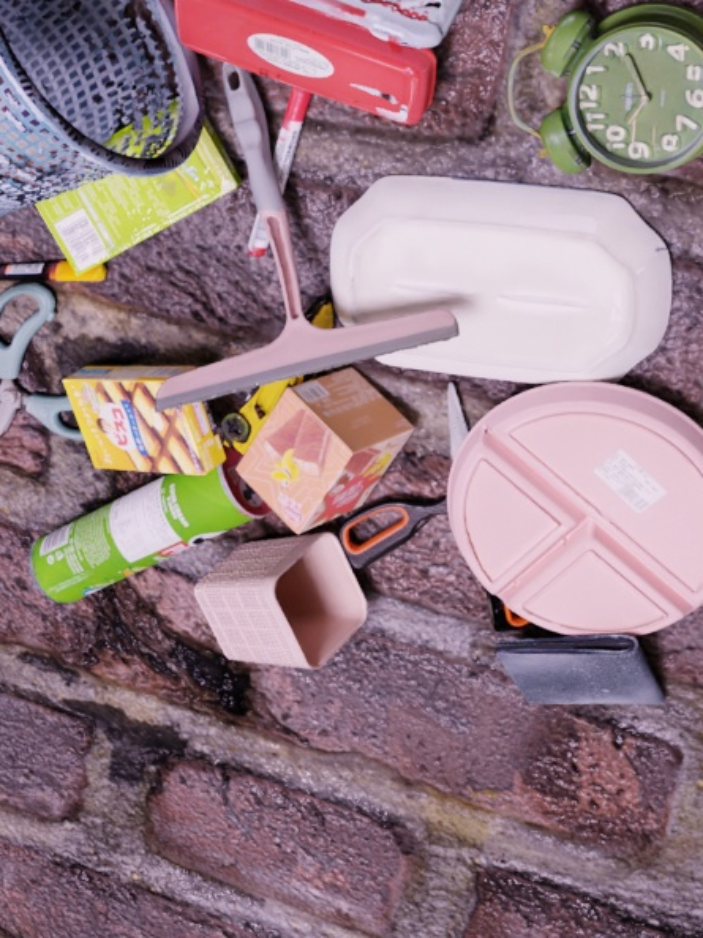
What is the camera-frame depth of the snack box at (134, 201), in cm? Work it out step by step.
Opposite edges: (50, 231), (216, 137)
Real size across the line of sight ≈ 15.2 cm
Size in pixels = √((216 − 50)² + (231 − 137)²) = 191 px
Focal length ≈ 1450 px
Depth = focal length × real size / size in pixels = 1450 × 15.2 / 191 = 115.4 cm
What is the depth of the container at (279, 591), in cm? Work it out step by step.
Opposite edges: (195, 599), (366, 599)
Real size across the line of sight ≈ 14.6 cm
Size in pixels = 366 − 195 = 171 px
Depth = focal length × real size / size in pixels = 1450 × 14.6 / 171 = 123.8 cm
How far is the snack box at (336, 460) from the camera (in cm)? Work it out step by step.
Opposite edges: (265, 504), (378, 390)
Real size across the line of sight ≈ 12.9 cm
Size in pixels = √((378 − 265)² + (504 − 390)²) = 161 px
Depth = focal length × real size / size in pixels = 1450 × 12.9 / 161 = 116.2 cm
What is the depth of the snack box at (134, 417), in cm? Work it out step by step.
Opposite edges: (62, 380), (224, 461)
Real size across the line of sight ≈ 15.1 cm
Size in pixels = √((224 − 62)² + (461 − 380)²) = 181 px
Depth = focal length × real size / size in pixels = 1450 × 15.1 / 181 = 121.0 cm
